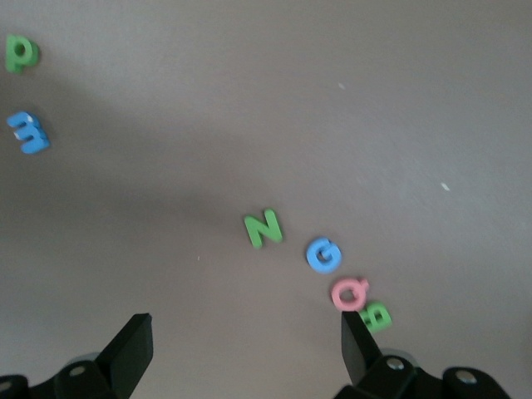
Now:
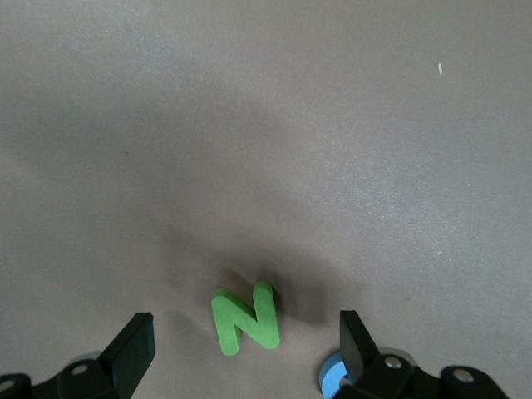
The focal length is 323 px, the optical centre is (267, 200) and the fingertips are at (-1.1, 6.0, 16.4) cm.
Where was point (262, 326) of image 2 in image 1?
[271, 229]
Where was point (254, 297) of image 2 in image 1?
[266, 216]
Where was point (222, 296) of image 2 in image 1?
[249, 216]
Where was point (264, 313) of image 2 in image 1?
[272, 224]
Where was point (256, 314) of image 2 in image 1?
[268, 224]
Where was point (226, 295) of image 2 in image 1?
[251, 216]
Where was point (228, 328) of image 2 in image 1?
[254, 233]
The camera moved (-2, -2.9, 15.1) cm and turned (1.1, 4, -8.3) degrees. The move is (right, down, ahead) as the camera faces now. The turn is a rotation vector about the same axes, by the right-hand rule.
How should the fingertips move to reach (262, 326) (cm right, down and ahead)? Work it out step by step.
Match in image 1: (271, 229)
Lens distortion: small
Without the rotation = (271, 229) rotated by (-1.1, -4, 8.3) degrees = (244, 234)
Disparity in y = 234 - 326 = -92 px
Pixels from centre = 234 - 200 = 34 px
Depth = (focal length × move down - pixels from centre × move ahead) / disparity = (323 × (-2.9) - 34 × 15.1) / (-92) = (-936.7 - 513.4) / (-92) = -1450.1 / (-92) = 15.8 cm
Right of the camera = (x - centre x) × depth / focal length = (262 - 267) × 15.8 / 323 = -0.2 cm
Down from the camera = (y - centre y) × depth / focal length = (326 - 200) × 15.8 / 323 = 6.2 cm
From the fingertips = (right, down, depth) - fingertips = (-0.2, 6.2, 15.8) - (-1.1, 6.0, 16.4) = (0.9, 0.2, -0.6) cm
Between the fingers? yes
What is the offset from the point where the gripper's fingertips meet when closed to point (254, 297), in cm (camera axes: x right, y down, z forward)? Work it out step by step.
Match in image 1: (266, 216)
Lens distortion: small
Without the rotation = (266, 216) rotated by (-1.1, -4, 8.3) degrees = (241, 220)
Disparity in y = 220 - 297 = -77 px
Pixels from centre = 220 - 200 = 20 px
Depth = (focal length × move down - pixels from centre × move ahead) / disparity = (323 × (-2.9) - 20 × 15.1) / (-77) = (-936.7 - 302) / (-77) = -1238.7 / (-77) = 16.1 cm
Right of the camera = (x - centre x) × depth / focal length = (254 - 267) × 16.1 / 323 = -0.6 cm
Down from the camera = (y - centre y) × depth / focal length = (297 - 200) × 16.1 / 323 = 4.8 cm
From the fingertips = (right, down, depth) - fingertips = (-0.6, 4.8, 16.1) - (-1.1, 6.0, 16.4) = (0.5, -1.2, -0.3) cm
Between the fingers? maybe
